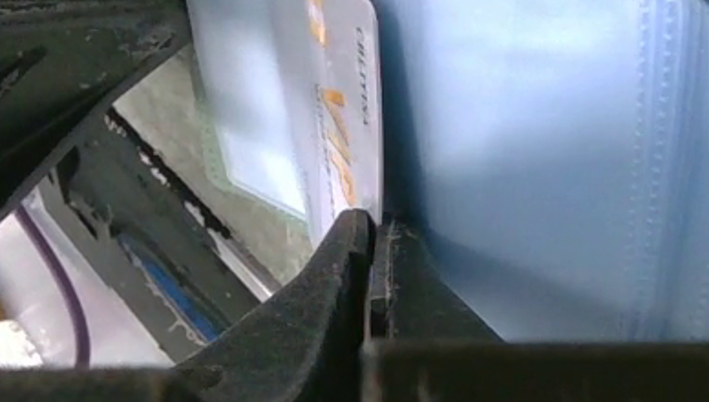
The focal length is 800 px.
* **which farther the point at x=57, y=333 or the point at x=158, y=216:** point at x=57, y=333
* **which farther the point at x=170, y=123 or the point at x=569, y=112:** point at x=170, y=123
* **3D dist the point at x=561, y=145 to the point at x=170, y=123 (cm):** 16.3
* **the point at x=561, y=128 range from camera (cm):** 11.5
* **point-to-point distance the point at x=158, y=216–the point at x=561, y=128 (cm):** 21.2
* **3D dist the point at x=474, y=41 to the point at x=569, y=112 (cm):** 1.9
